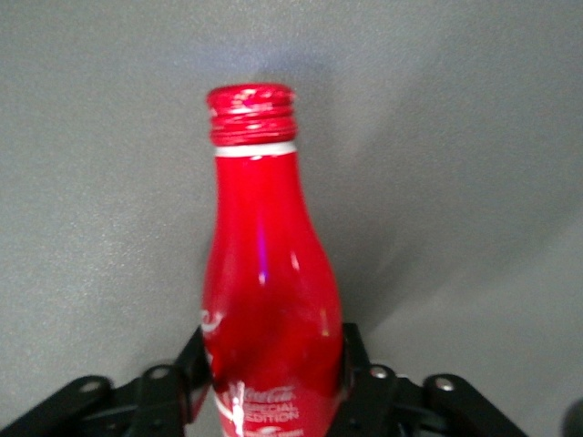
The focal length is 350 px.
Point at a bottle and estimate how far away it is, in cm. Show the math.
Position in the image: (271, 314)
Opposite edges: (209, 259), (327, 259)
Span in pixels = 327 - 209 = 118 px
True span ≈ 4.2 cm
Distance = focal length · true span / span in pixels = 350 · 4.2 / 118 = 12.5 cm
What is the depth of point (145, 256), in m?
0.147
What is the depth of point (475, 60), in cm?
13.3
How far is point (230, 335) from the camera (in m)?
0.117
